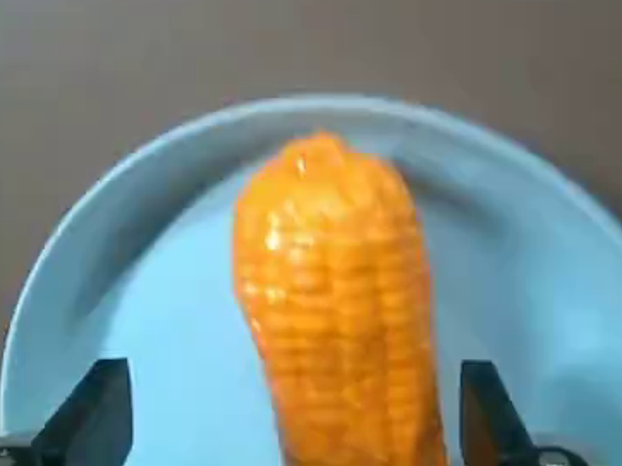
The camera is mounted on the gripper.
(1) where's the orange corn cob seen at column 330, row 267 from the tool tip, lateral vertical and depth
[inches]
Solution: Right by 0.3 inches, up by 1.3 inches and back by 0.8 inches.
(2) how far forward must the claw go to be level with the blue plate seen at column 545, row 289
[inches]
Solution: 0.6 inches.
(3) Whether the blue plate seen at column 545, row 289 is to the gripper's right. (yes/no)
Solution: Yes.
